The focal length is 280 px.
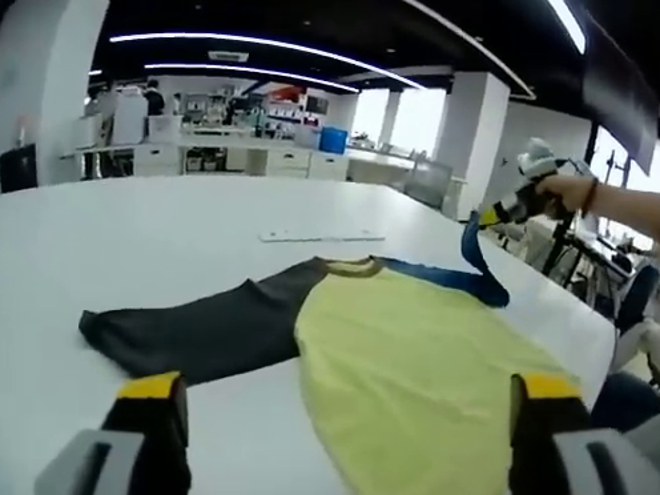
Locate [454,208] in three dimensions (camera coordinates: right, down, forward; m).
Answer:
(1.804, -0.590, 3.797)

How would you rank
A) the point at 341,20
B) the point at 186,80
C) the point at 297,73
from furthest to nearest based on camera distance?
the point at 297,73
the point at 186,80
the point at 341,20

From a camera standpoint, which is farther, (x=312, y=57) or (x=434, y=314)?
(x=312, y=57)

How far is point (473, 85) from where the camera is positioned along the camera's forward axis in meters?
3.62

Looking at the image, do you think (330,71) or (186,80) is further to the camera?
(330,71)

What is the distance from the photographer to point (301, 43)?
4203 mm

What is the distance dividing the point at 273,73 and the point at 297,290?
7123mm

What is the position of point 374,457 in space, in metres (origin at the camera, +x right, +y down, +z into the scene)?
(0.035, 0.175, 0.186)

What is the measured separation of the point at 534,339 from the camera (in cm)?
36.5

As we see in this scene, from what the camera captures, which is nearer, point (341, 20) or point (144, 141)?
point (144, 141)

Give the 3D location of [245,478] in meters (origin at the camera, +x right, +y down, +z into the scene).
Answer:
(-0.067, 0.172, 0.151)

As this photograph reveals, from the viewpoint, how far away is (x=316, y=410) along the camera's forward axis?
0.23m

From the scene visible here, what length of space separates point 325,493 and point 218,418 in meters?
0.11

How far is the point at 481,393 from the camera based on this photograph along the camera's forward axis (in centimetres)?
26.1

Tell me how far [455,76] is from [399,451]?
533.0 centimetres

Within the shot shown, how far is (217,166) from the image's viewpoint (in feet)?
15.12

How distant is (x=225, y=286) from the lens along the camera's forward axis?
1.255 ft

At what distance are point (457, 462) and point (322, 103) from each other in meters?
5.83

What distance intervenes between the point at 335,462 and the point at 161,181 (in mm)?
989

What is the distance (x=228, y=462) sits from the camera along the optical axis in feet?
0.53

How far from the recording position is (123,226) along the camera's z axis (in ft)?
1.62

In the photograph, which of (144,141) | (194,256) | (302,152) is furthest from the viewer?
(302,152)

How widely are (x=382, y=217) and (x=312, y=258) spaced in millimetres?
410
